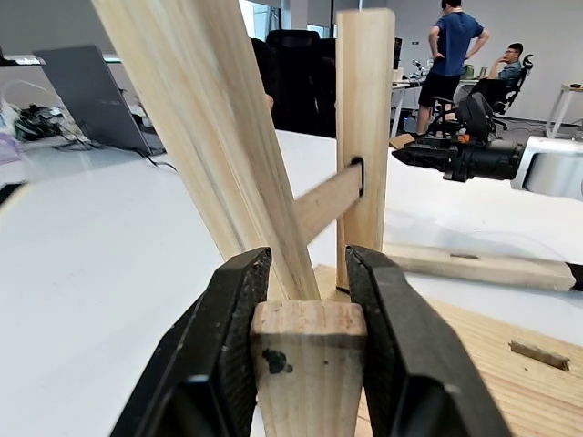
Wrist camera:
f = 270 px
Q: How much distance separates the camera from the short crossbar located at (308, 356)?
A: approx. 7.1 cm
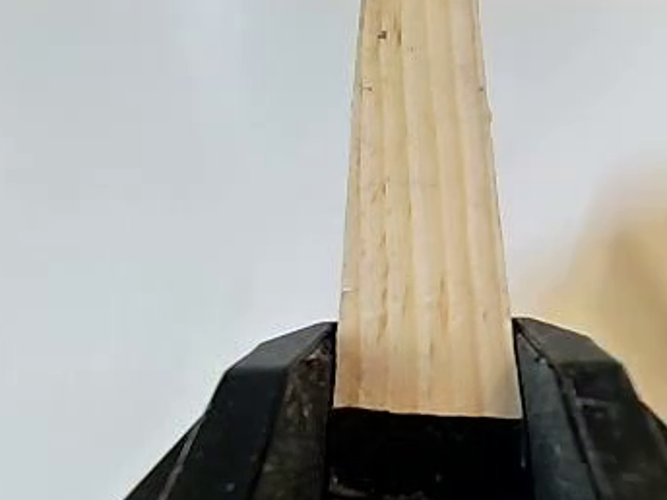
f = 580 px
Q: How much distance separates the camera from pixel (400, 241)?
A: approx. 10.5 cm
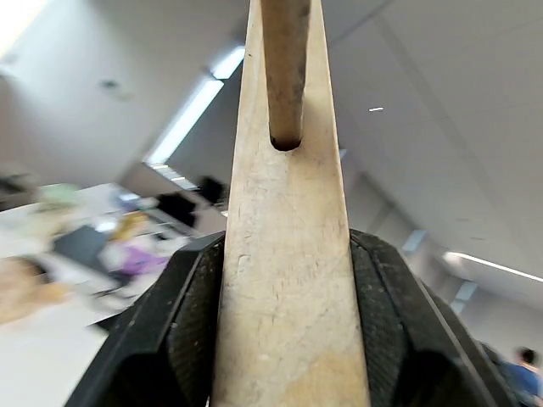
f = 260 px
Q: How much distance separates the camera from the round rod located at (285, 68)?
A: approx. 6.8 cm
